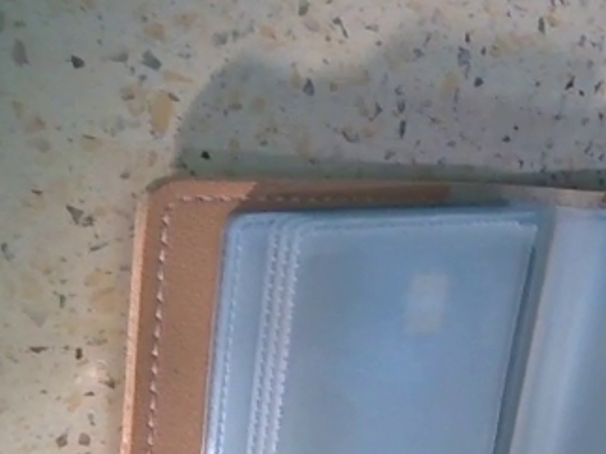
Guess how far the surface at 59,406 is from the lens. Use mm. 112 millimetres.
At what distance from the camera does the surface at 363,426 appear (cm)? 13.0 centimetres.
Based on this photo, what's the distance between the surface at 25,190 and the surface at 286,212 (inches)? 1.4 inches.
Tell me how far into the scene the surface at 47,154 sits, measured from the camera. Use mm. 102 millimetres.
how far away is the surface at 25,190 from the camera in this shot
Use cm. 10.2 centimetres.
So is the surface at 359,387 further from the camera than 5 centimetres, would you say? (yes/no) Yes.
